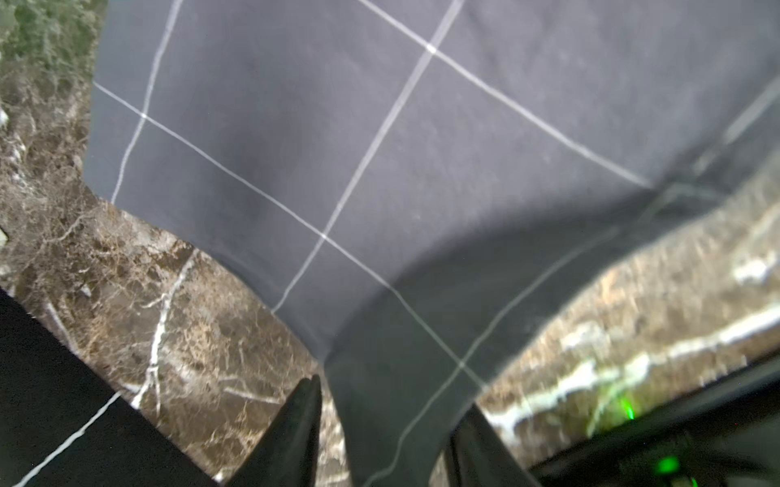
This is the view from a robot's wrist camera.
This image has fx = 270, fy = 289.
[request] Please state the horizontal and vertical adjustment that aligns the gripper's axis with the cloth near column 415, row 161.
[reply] 0.011 meters to the right, 0.066 meters up
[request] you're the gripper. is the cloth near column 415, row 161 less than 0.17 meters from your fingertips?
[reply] yep
